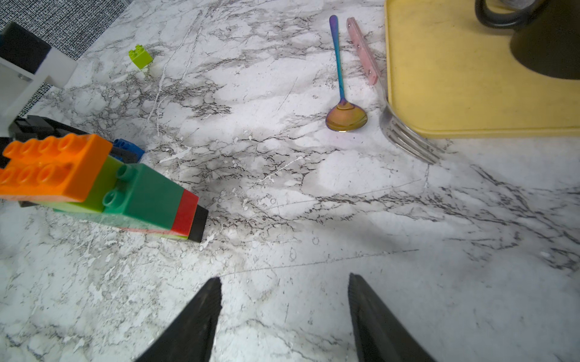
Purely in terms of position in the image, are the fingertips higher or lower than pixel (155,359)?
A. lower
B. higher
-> B
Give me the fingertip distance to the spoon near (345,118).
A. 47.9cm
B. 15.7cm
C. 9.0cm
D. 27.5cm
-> B
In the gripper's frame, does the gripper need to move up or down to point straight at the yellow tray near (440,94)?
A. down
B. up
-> B
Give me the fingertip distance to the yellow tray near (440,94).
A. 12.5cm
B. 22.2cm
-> B
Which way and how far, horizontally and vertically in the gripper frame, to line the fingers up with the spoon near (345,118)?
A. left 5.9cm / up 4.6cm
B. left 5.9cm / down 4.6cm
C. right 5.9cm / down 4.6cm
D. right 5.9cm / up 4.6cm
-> D
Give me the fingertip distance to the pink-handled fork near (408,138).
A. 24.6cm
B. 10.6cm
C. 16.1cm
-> C
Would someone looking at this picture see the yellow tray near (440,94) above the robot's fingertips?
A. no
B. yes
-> B
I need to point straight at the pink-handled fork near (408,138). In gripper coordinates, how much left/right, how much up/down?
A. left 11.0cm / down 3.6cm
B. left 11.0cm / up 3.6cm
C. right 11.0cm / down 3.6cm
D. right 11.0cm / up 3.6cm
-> D
